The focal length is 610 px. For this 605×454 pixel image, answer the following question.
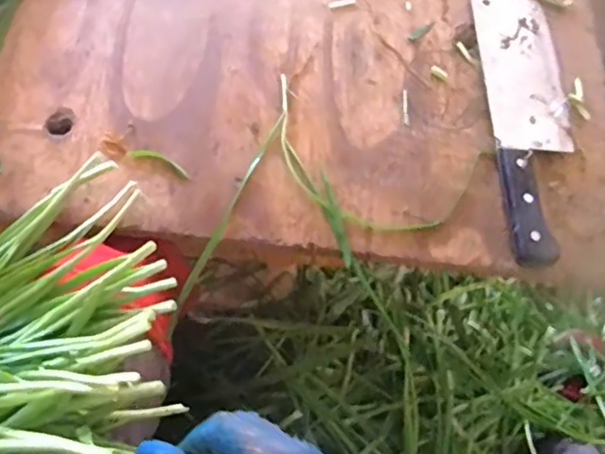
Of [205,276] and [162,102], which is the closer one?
[162,102]

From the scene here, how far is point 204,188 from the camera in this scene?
18.15 inches

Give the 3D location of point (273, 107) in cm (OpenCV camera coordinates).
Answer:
(-2.4, -9.6, 49.6)

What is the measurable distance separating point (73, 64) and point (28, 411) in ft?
0.969

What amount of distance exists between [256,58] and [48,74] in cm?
16.7

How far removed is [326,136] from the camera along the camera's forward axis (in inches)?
19.28

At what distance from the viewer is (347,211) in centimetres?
46.4

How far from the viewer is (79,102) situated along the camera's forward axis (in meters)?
0.483

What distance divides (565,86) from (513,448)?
363 mm

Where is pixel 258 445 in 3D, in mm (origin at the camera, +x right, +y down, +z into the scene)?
(-21, 106, 295)

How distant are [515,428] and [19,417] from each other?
0.504 meters

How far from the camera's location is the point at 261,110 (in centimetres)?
49.3

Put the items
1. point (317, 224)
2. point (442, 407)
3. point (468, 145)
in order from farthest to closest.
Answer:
1. point (442, 407)
2. point (468, 145)
3. point (317, 224)

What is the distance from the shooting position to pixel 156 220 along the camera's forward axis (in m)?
0.446

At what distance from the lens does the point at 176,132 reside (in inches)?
18.80

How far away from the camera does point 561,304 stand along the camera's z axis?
89.5cm

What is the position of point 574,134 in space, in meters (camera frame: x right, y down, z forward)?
(0.229, -0.078, 0.517)

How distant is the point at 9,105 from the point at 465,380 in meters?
0.504

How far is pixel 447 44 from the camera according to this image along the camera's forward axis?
543mm

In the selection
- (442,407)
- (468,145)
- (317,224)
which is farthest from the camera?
(442,407)

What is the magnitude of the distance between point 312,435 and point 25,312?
0.275 m

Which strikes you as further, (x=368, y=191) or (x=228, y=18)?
(x=228, y=18)

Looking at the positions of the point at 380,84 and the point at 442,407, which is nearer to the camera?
the point at 380,84
